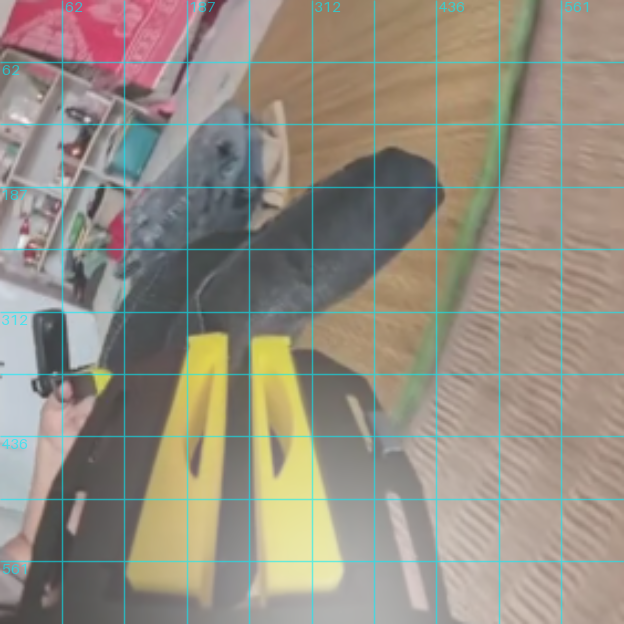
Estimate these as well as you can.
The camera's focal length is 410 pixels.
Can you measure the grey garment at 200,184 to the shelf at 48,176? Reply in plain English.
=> My estimate is 84.2 inches.
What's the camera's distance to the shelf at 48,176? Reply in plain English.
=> The camera is 82.7 inches from the shelf at 48,176.
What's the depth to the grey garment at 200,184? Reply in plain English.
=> I'd estimate 24.0 inches.
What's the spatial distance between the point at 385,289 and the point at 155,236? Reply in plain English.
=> The distance is about 18.2 inches.
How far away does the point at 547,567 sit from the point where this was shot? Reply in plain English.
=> That's 8.0 inches.
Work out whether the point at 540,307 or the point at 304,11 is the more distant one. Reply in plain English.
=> It would be the point at 304,11.
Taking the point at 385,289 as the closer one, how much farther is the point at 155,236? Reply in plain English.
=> The point at 155,236 is farther by 11.3 inches.
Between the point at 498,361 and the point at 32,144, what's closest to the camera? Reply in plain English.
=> Looks like the point at 498,361.
